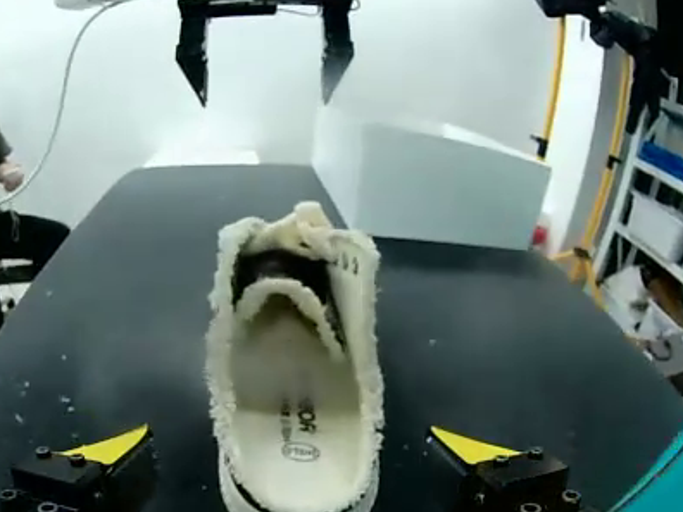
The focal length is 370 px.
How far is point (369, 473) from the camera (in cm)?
13.7
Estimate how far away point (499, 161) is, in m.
0.39
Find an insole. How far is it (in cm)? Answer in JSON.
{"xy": [297, 419], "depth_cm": 17.3}
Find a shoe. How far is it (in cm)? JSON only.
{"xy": [294, 364], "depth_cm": 19.7}
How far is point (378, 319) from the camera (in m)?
0.30
